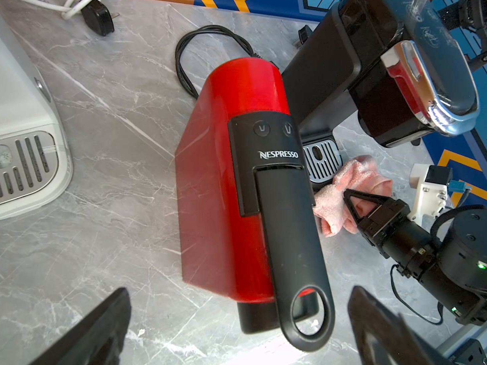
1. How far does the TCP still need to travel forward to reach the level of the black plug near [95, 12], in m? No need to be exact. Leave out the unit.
0.34
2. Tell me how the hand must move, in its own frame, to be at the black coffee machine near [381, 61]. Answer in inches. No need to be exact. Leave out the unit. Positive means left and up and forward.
[-6, 3, 8]
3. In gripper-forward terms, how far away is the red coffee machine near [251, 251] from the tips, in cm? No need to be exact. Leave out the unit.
5
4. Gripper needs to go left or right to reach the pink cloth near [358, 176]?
right
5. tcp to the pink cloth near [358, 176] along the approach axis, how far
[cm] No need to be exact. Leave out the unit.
28
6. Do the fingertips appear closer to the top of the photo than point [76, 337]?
yes
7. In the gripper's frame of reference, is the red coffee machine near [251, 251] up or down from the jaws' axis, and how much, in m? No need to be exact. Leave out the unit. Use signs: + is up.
-0.03
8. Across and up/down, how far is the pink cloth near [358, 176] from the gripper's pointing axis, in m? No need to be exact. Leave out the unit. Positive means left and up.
[-0.20, -0.09]
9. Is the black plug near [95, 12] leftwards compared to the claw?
yes
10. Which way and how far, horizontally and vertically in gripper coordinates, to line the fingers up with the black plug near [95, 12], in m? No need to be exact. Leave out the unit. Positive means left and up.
[0.22, 0.13]
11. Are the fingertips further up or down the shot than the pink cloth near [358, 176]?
down
